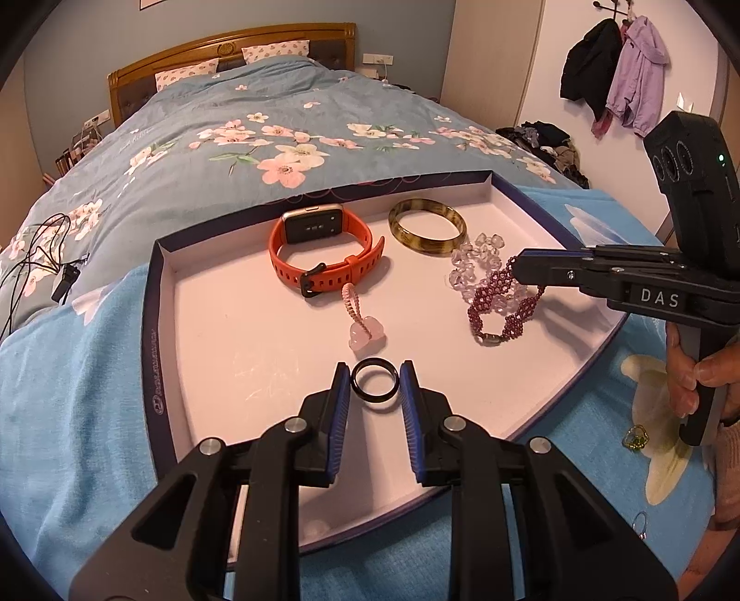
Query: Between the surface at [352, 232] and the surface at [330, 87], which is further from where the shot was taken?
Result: the surface at [330, 87]
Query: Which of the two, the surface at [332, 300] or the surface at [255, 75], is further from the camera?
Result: the surface at [255, 75]
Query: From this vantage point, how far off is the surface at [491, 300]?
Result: 16.7 cm
